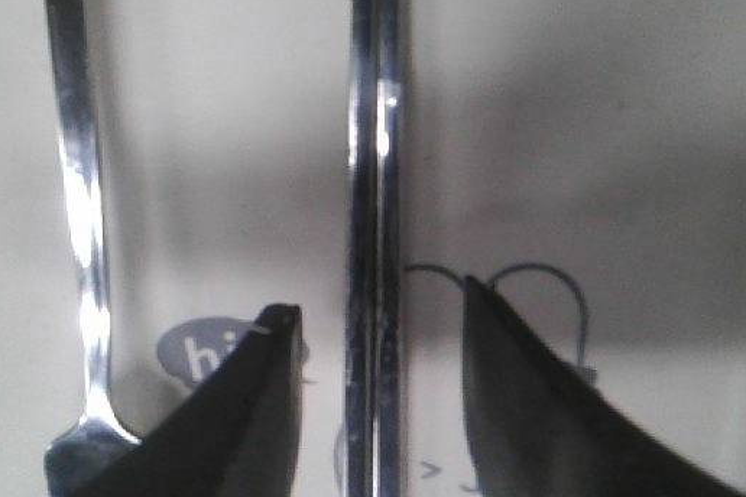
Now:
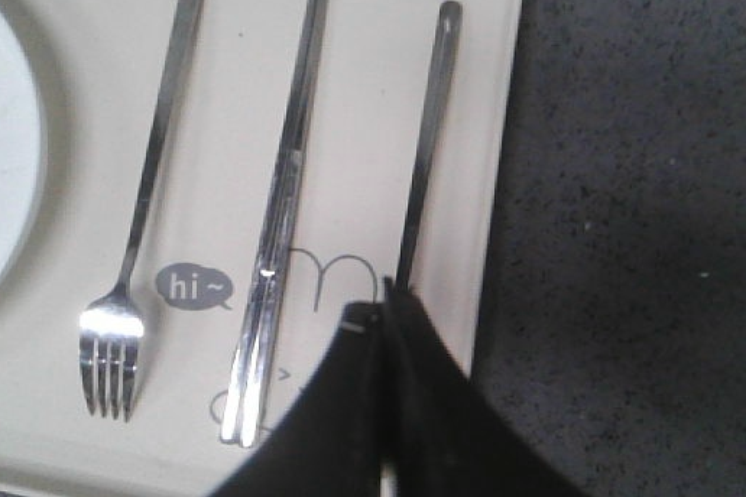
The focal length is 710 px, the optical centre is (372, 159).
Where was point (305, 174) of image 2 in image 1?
[414, 116]
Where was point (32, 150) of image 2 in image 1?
out of view
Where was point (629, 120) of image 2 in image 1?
out of view
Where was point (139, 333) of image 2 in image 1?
hidden
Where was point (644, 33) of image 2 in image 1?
out of view
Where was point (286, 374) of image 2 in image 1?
[434, 469]
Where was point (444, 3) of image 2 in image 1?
out of view
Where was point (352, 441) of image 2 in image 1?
on the gripper
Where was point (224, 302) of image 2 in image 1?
[299, 371]
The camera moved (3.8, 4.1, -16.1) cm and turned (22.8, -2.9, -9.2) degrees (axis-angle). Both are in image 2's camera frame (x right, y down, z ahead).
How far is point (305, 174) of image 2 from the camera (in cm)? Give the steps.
Match in image 1: (414, 116)
Lens distortion: small
Without the rotation = (414, 116) rotated by (-22.8, 2.9, 9.2) degrees = (437, 418)
Disparity in y = 418 - 174 = 244 px
Pixels from centre = 418 - 159 = 259 px
Depth = (focal length * move down - pixels from centre * move ahead) / disparity = (710 * 4.1 - 259 * (-16.1)) / 244 = (2911 - (-4169.9)) / 244 = 7080.9 / 244 = 29.0 cm
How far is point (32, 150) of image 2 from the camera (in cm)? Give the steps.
Match in image 1: out of view, so can't triangulate
Depth by eye ~ 27.8 cm
